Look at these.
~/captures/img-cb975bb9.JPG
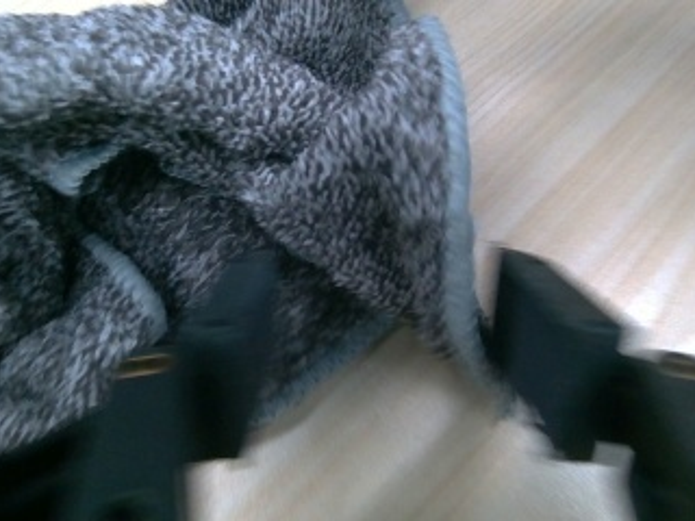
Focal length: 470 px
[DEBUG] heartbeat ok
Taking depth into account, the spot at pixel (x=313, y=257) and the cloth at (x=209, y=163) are 0.037m apart.
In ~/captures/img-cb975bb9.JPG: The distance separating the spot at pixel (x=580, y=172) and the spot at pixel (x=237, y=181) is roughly 0.095m.
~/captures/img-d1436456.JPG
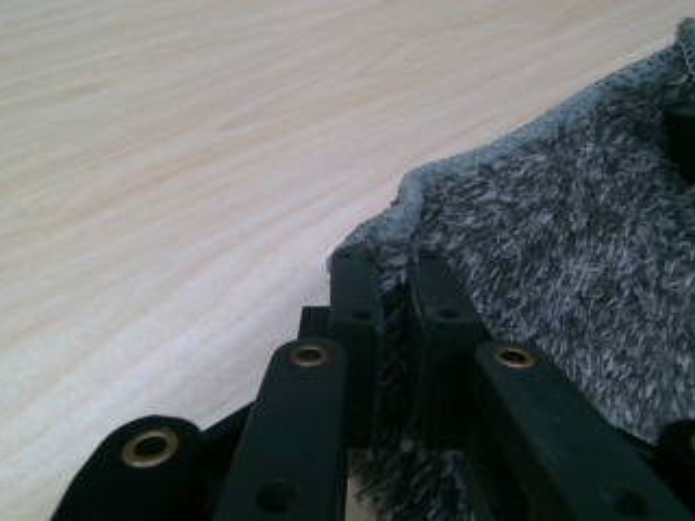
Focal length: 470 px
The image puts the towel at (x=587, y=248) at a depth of 0.117m.
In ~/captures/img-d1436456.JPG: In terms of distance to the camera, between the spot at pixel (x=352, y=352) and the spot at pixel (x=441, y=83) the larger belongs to the spot at pixel (x=441, y=83).
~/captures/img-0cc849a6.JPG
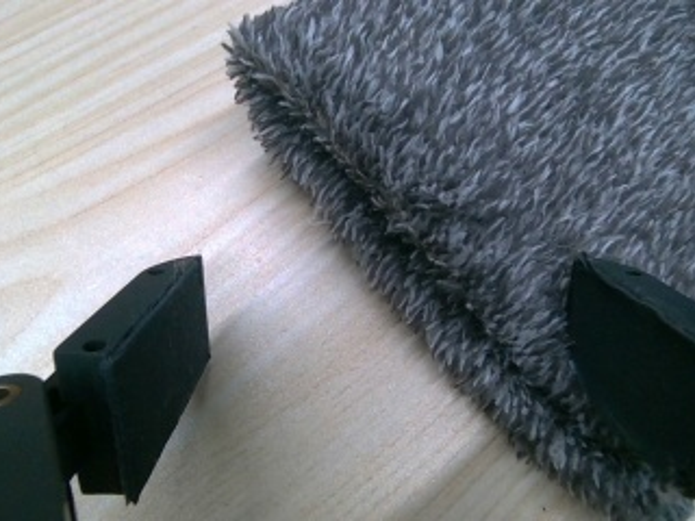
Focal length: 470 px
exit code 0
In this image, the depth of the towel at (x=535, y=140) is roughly 0.101m.
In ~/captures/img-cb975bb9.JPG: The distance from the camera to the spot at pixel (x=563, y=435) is 0.071m.
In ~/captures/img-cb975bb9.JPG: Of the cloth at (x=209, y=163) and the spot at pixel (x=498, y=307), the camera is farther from the cloth at (x=209, y=163).
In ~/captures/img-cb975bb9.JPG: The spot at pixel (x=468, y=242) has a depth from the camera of 0.084m.
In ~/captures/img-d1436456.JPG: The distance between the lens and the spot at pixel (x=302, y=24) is 0.254m.
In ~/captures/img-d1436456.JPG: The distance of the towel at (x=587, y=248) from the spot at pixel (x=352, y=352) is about 0.073m.
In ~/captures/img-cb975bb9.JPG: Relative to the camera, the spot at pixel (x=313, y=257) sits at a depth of 0.098m.
